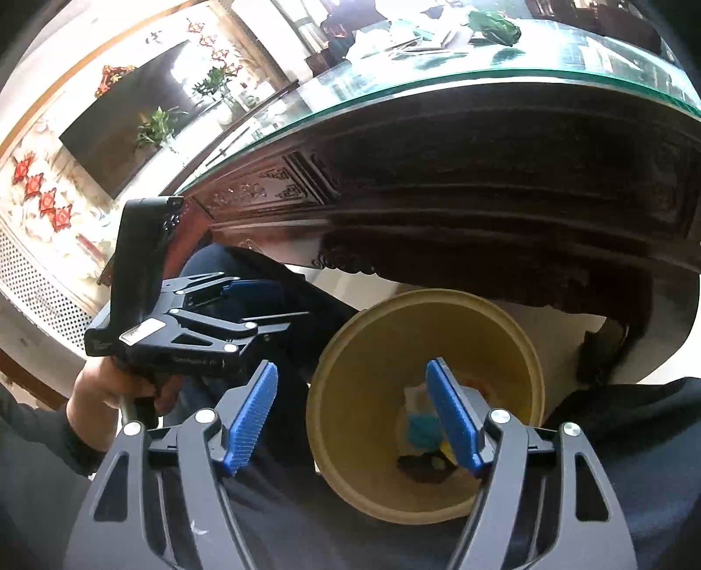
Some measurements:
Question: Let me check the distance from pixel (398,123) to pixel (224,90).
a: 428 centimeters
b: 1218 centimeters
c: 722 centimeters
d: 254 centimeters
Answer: d

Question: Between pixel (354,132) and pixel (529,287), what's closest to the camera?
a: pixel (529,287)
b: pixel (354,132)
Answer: b

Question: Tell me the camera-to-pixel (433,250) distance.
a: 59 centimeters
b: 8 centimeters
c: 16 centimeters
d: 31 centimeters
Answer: d

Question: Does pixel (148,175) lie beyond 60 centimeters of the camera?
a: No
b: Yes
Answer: b

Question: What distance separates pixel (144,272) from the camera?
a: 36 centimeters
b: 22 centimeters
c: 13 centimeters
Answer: c

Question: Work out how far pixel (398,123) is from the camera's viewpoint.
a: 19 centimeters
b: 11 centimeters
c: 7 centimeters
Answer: a

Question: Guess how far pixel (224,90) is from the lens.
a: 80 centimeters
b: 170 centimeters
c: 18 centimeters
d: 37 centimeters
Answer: b

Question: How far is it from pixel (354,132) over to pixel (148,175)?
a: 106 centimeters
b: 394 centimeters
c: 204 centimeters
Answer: c

